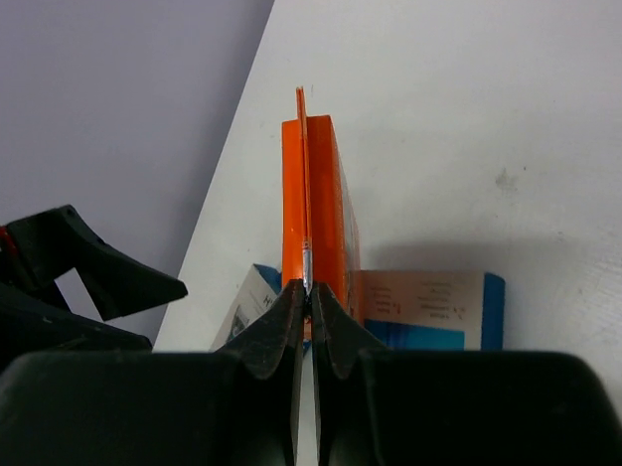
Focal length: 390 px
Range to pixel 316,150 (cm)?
about 17.6 centimetres
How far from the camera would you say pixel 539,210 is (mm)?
about 274 millimetres
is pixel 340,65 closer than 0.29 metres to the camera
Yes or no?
no
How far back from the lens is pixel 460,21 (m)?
about 0.362 metres
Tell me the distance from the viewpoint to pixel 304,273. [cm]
about 14.5 centimetres
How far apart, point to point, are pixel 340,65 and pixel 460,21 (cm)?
about 15.7 centimetres
